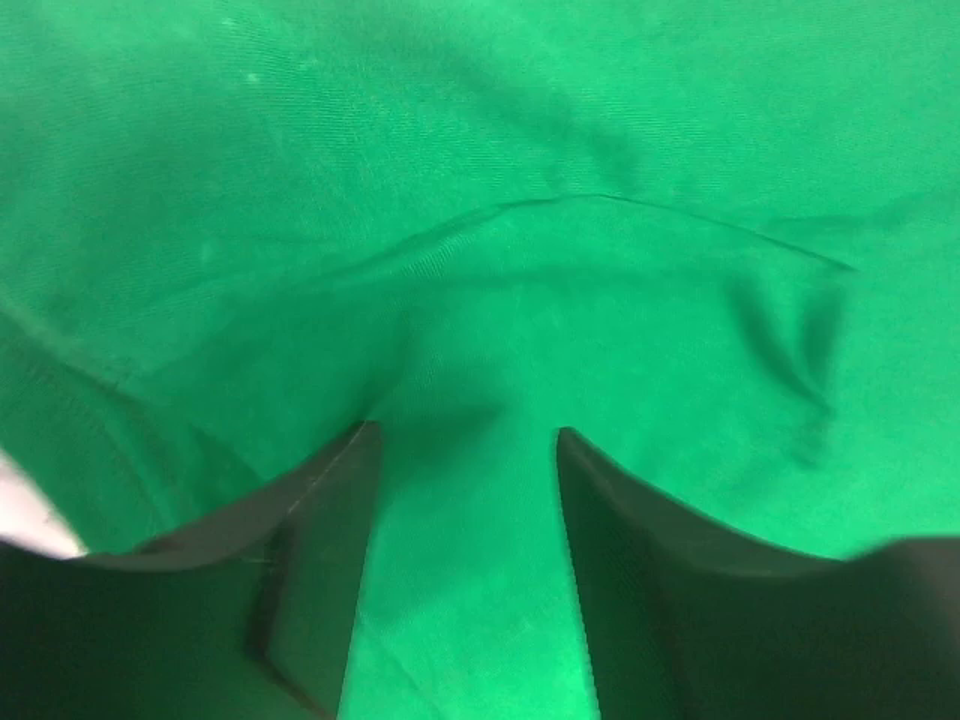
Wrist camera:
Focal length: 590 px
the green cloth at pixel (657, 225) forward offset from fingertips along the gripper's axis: 53 millimeters
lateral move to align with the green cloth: right 54 millimeters
